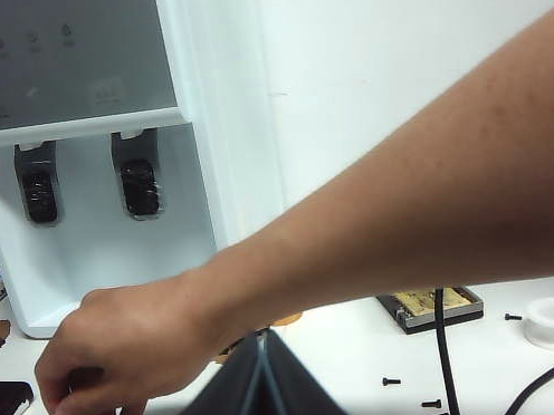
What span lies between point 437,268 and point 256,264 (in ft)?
0.273

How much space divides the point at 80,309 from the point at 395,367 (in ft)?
0.842

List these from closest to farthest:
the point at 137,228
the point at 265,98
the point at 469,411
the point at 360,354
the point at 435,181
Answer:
the point at 435,181 < the point at 469,411 < the point at 360,354 < the point at 137,228 < the point at 265,98

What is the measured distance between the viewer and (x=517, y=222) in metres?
0.175

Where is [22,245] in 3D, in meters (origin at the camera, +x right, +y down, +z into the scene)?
(-0.259, 0.039, 0.507)

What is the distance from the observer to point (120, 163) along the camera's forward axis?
434mm

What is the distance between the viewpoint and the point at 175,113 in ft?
1.278

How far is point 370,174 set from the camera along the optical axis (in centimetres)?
20.9

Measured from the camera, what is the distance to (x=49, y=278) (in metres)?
0.536

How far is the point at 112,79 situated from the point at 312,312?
286 mm

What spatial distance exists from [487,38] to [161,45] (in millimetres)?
379

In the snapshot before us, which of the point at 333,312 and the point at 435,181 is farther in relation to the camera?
the point at 333,312

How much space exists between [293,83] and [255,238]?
1.336 feet

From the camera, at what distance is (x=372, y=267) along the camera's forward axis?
213 millimetres

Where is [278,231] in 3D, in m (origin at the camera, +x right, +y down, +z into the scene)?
(0.001, 0.011, 0.240)

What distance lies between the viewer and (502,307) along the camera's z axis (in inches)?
18.87

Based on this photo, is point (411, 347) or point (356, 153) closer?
point (411, 347)

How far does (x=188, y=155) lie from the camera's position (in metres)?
0.452

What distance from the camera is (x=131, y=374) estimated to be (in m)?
0.270

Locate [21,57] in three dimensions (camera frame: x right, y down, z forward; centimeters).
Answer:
(-20.3, -11.9, 39.7)

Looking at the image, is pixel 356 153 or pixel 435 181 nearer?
pixel 435 181

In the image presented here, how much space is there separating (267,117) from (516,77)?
0.447m

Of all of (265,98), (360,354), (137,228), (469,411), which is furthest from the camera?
(265,98)
